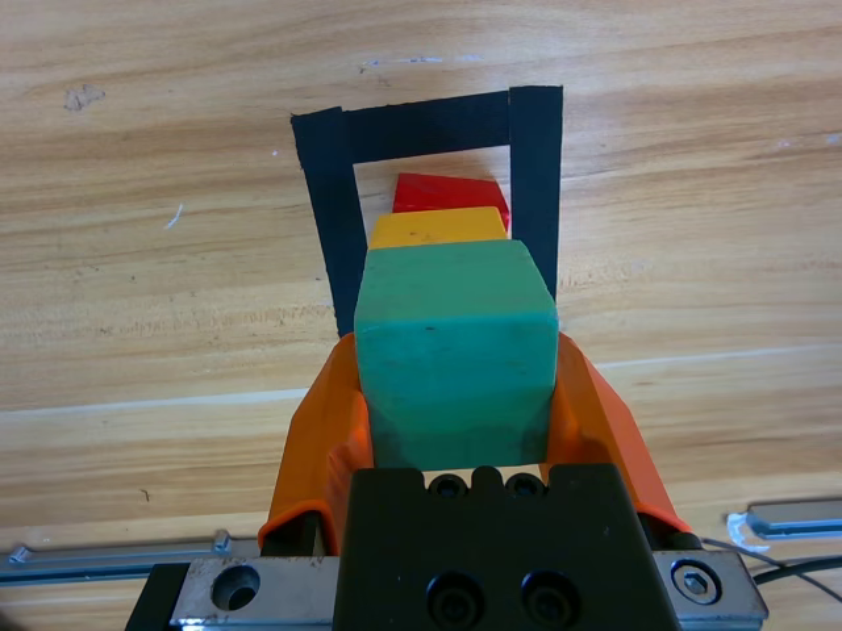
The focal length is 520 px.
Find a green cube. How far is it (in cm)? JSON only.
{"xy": [454, 356], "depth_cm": 10.8}
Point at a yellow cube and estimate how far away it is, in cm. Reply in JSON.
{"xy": [437, 228], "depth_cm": 15.7}
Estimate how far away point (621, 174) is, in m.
0.206
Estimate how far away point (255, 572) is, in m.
0.077
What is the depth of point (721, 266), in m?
0.227
